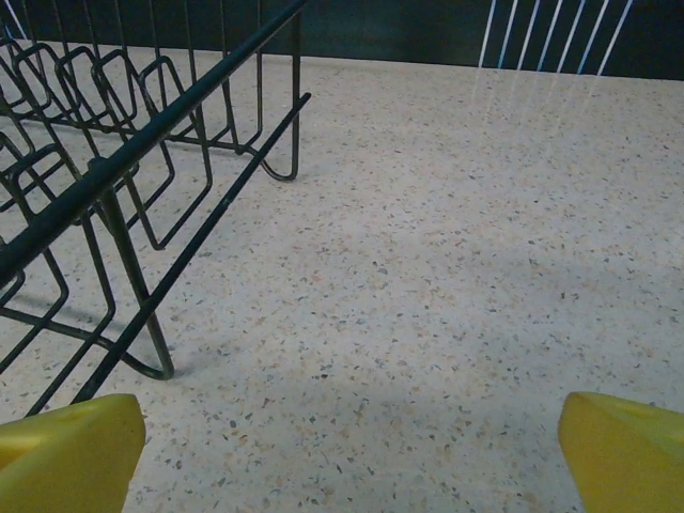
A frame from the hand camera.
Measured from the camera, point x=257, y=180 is 29 centimeters away.
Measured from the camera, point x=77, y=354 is 19 centimeters away.
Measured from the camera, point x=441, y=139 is 32 centimeters away.
